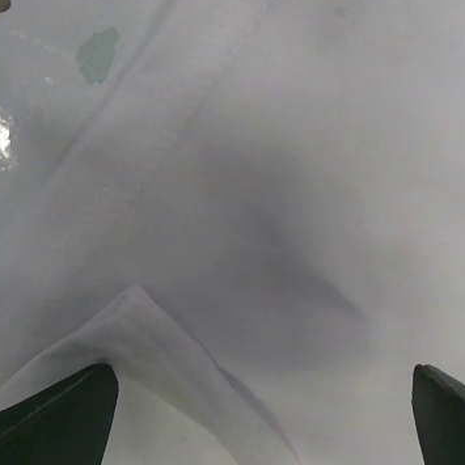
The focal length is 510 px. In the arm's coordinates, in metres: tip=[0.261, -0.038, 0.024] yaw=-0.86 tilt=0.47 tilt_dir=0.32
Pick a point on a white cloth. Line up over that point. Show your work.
White cloth: at (362, 176)
Spot straight below the gripper: (253, 347)
Offset right in the picture ≈ 0.033 m
Offset up in the picture ≈ 0.054 m
Picture right, in the arm's axes = (cos(yaw), sin(yaw)) = (cos(-0.86), sin(-0.86)) = (0.652, -0.758)
Picture up, in the arm's axes = (-sin(yaw), cos(yaw)) = (0.758, 0.652)
Move = offset right × picture right + offset up × picture up = 0.033 × (0.652, -0.758) + 0.054 × (0.758, 0.652) = (0.062, 0.010) m
Goal = tip + move = (0.261, -0.038) + (0.062, 0.010) = (0.323, -0.028) m
Distance to move = √(0.062² + 0.010²) = 0.063 m
Lined up already (within 0.02 m)? 0.063 ≥ 0.02, so no
